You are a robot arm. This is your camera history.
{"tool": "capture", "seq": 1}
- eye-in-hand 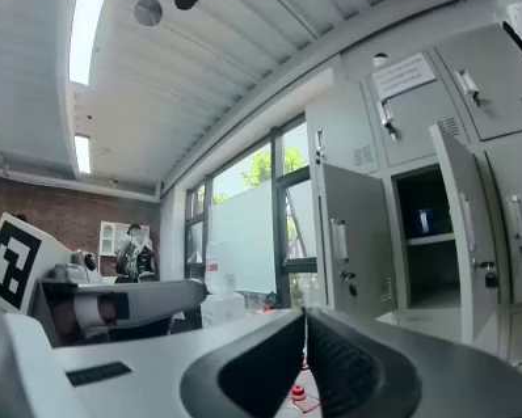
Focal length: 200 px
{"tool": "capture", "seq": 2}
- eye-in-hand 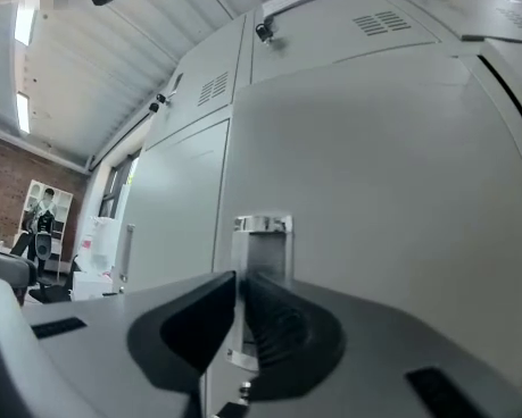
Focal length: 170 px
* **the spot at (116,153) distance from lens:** 2.312 m
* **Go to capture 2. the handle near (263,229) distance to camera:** 0.131 m
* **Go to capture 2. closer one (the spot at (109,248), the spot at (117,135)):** the spot at (109,248)
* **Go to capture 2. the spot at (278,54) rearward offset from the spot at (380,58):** 0.075 m
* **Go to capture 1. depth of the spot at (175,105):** 2.234 m
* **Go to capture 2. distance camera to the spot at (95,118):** 1.733 m
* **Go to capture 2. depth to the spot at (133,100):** 1.608 m
